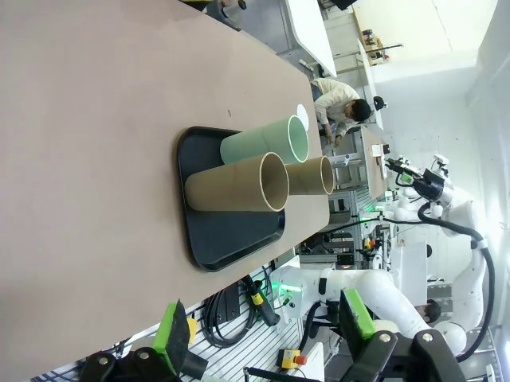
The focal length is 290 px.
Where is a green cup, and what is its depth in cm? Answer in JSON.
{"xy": [284, 137], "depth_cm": 47.8}
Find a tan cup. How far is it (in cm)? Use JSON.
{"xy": [252, 183], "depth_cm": 38.7}
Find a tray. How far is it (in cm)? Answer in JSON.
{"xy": [221, 238], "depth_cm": 54.9}
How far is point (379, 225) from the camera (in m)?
2.719
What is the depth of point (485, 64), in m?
2.419
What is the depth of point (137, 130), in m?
0.407
